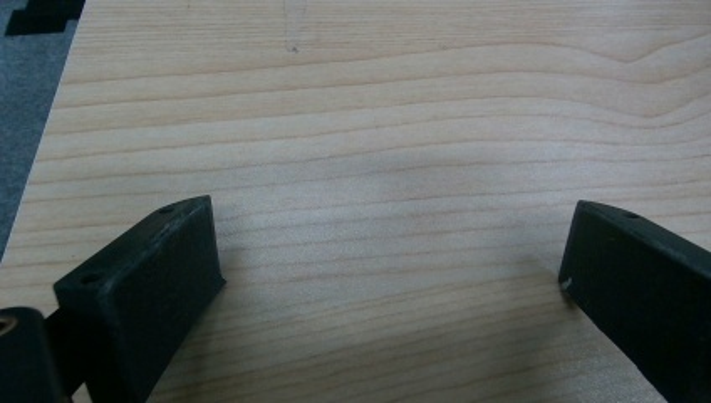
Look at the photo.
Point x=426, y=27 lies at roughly 13.8 centimeters from the camera.
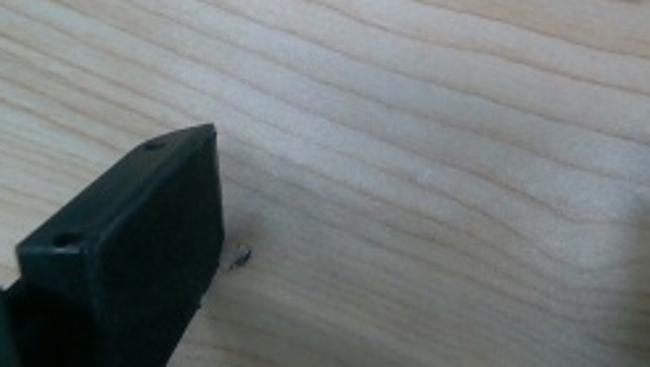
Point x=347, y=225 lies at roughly 10.5 centimeters from the camera.
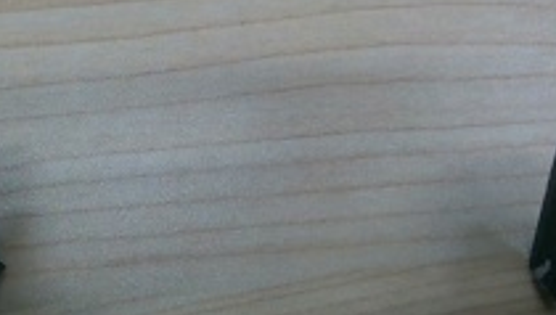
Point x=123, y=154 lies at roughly 10.4 centimeters from the camera.
